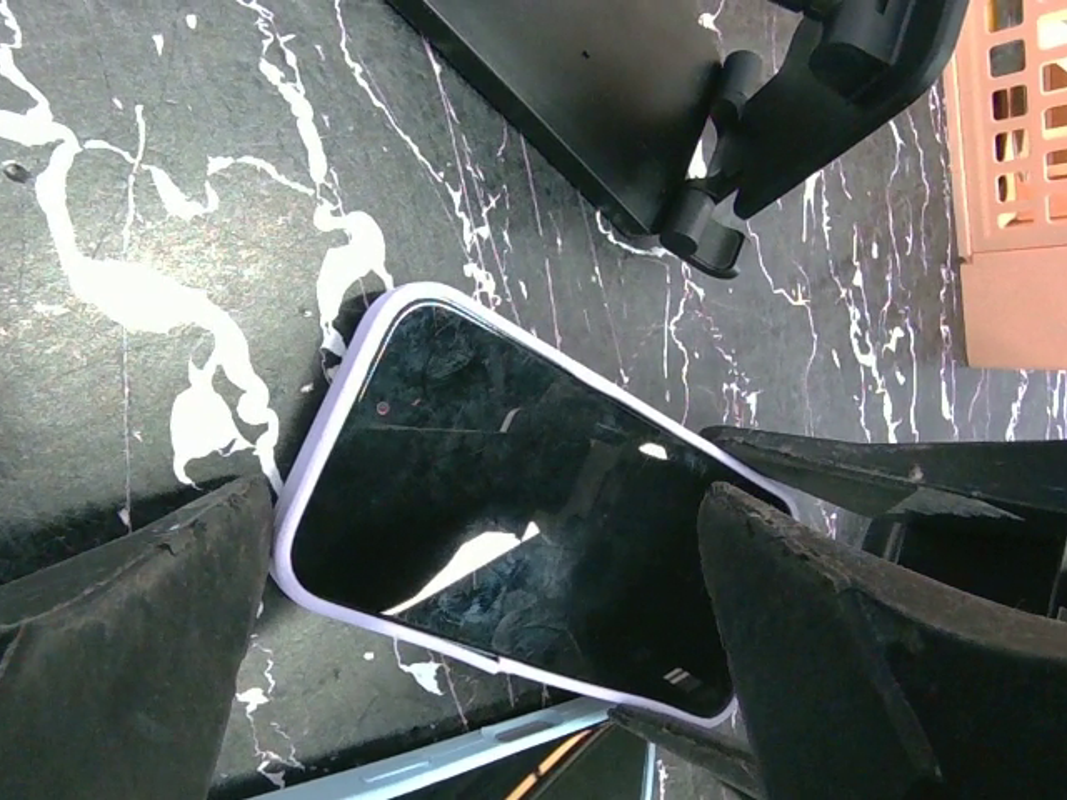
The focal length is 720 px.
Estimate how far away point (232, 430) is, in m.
0.15
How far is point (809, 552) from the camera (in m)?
0.10
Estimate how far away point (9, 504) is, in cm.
12.3
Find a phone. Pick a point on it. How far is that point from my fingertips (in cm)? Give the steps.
Where the fingertips would meet: at (482, 493), depth ≈ 14.9 cm
Phone: at (494, 492), depth ≈ 17.0 cm
Ahead = object depth - fingertip depth = 17.0 - 14.9 = 2.1 cm
Right of the fingertips ≈ 0.2 cm
Down from the fingertips ≈ 0.2 cm
Total distance = √(ahead² + right² + down²) = √(2.1² + 0.2² + 0.2²) = 2.1 cm
